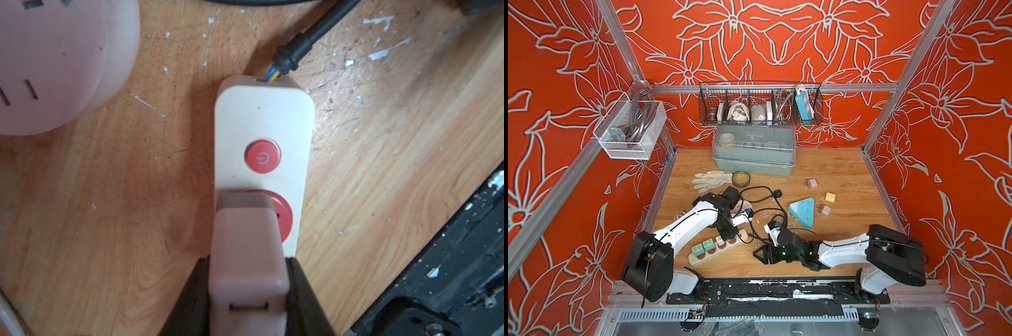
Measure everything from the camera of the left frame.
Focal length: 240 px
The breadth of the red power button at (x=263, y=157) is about 15 mm.
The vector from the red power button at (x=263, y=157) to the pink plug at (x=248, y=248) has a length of 38 mm.
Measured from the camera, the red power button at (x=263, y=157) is 107 mm away.
